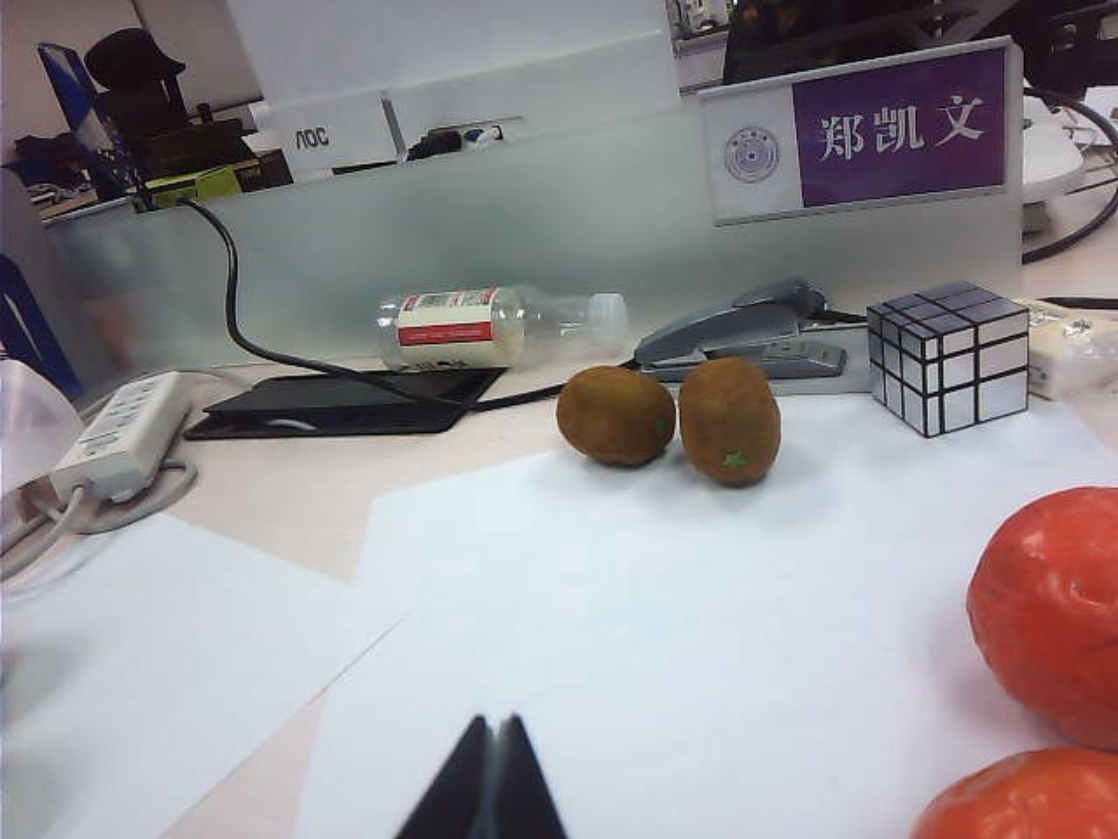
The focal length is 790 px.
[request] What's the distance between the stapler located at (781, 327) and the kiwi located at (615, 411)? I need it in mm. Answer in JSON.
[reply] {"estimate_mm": 132}
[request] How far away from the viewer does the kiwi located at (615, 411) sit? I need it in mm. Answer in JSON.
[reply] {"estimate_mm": 445}
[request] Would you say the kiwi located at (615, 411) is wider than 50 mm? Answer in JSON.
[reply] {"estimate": true}
